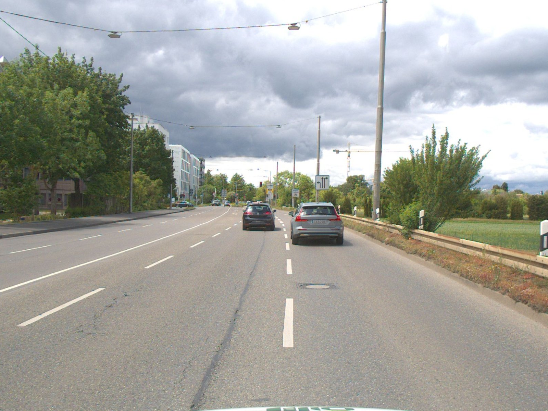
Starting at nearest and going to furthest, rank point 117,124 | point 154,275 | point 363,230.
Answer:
point 154,275 → point 363,230 → point 117,124

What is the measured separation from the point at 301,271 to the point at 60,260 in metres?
6.39

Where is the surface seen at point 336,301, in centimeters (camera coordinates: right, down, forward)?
(96, 142, 855)

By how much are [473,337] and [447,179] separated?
1029 cm

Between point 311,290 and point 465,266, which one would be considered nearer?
point 311,290

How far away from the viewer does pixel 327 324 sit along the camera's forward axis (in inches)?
272

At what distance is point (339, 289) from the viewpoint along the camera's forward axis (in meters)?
9.81

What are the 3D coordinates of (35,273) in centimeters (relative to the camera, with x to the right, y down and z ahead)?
(-500, 136, 1166)

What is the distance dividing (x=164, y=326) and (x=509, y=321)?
14.4 feet

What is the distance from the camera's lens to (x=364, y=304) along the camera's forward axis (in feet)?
27.2

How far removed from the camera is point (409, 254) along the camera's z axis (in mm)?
15253

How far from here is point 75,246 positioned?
61.9 ft

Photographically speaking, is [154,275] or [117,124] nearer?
[154,275]

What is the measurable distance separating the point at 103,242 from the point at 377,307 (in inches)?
589

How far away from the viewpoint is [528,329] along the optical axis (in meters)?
6.68

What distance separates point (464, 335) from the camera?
253 inches

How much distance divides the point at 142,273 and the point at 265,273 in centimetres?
259

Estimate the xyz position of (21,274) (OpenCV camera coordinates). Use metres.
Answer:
(-5.24, 1.36, 11.57)

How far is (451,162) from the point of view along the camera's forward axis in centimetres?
1728

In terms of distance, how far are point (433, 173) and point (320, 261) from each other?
16.5ft

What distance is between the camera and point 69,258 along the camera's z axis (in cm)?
1472

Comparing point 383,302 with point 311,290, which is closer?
point 383,302

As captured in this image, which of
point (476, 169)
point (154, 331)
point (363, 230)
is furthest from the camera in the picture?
point (363, 230)
